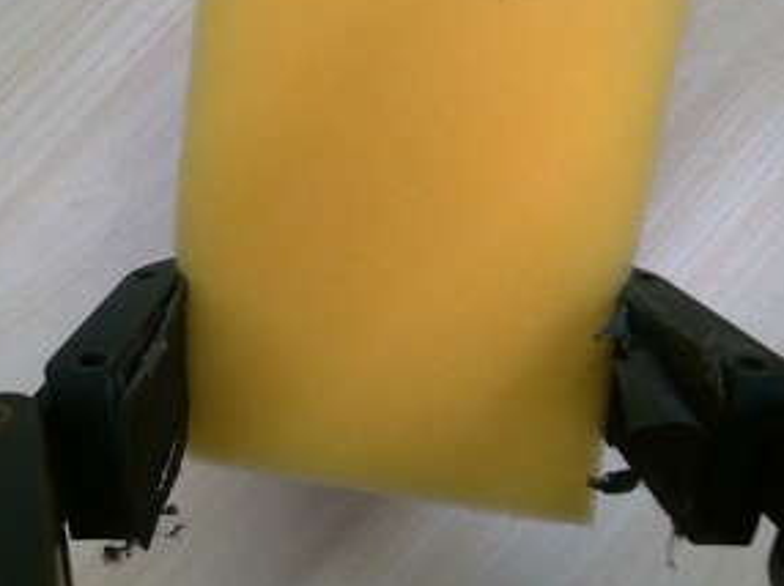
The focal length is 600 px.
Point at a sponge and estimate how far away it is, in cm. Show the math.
Pixel: (429, 83)
Edges: (181, 180), (636, 231)
Span in the image = √((636 - 181)² + (231 - 180)²) = 458 px
Actual span ≈ 6.7 cm
Depth = focal length × actual span / span in the image = 600 × 6.7 / 458 = 8.8 cm
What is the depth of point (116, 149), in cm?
17.0
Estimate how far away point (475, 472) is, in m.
0.088
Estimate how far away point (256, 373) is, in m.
0.091
